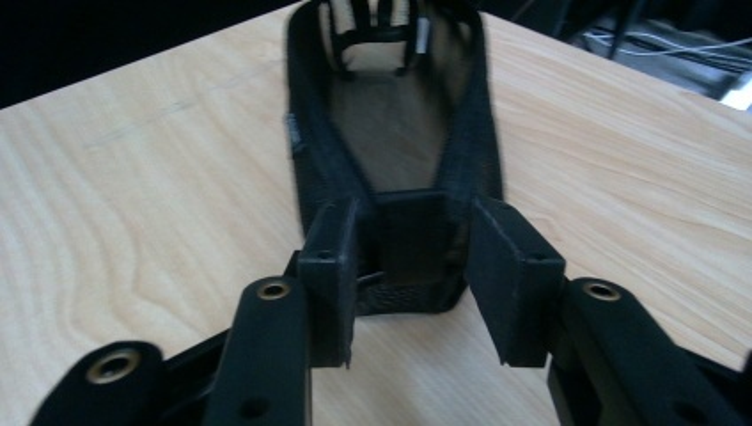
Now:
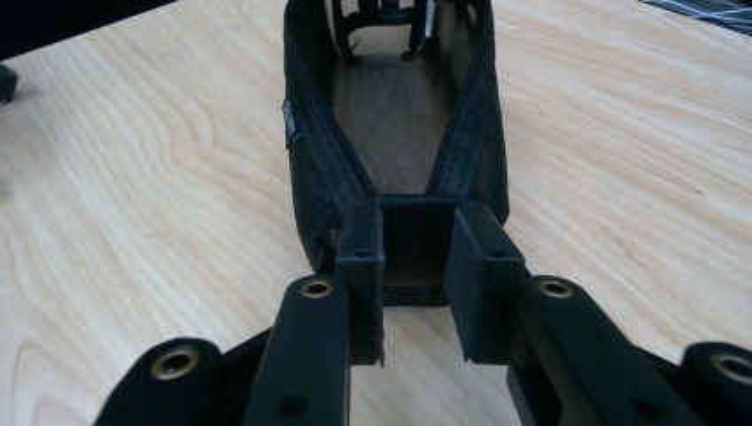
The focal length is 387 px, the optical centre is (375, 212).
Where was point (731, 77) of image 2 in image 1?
out of view
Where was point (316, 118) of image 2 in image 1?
moved
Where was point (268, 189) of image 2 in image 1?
hidden
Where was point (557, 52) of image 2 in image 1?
[566, 144]
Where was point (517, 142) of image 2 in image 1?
hidden
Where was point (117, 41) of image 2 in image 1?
[35, 124]
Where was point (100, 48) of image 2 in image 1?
[10, 134]
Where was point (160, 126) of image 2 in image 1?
[67, 259]
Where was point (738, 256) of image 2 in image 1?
out of view
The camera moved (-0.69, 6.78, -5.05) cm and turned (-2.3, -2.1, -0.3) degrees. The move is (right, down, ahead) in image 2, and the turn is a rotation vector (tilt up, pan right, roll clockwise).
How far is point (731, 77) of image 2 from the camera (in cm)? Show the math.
In image 1: out of view, so can't triangulate
Estimated depth: about 26.3 cm
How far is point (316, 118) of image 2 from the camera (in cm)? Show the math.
In image 1: it moved, so can't triangulate
Estimated depth: about 12.8 cm
